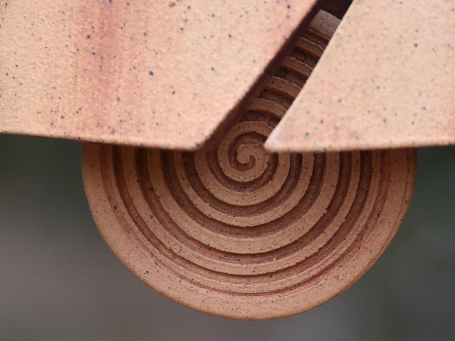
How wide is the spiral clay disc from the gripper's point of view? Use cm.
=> Approximately 6.1 cm.
